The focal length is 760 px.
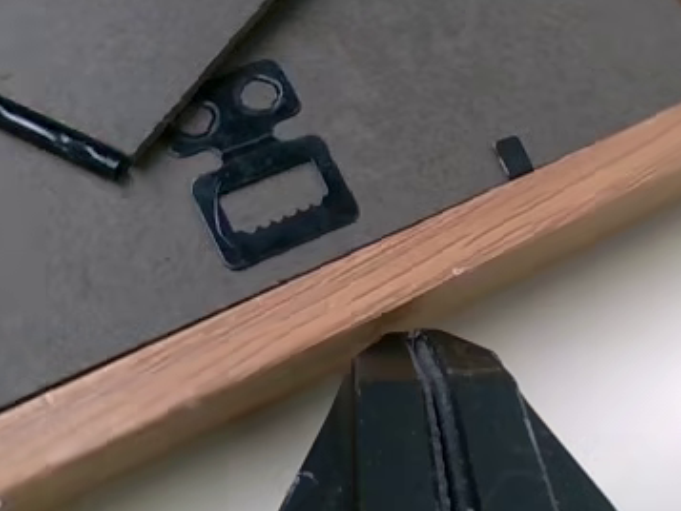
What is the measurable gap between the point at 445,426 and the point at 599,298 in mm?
62

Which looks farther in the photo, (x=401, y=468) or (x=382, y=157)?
(x=382, y=157)

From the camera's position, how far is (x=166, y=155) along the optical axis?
0.11 m

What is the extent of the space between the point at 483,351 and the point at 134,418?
0.04m

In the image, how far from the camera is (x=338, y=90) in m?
0.12

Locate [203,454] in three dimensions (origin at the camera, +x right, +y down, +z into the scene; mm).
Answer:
(-19, 27, 102)

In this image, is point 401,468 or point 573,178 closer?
point 401,468

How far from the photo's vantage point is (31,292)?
0.10m

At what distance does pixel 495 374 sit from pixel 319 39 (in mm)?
66

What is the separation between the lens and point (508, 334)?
11.5 cm

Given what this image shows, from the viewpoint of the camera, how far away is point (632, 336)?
12.2 centimetres

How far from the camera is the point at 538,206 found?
4.15 inches

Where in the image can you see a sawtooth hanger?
(250, 185)

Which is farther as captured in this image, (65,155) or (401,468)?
(65,155)

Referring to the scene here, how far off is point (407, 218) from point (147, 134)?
0.04 meters

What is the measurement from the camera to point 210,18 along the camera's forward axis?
0.12 meters

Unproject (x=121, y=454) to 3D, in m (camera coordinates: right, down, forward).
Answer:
(-0.028, 0.025, 0.094)

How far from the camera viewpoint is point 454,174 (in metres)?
0.11
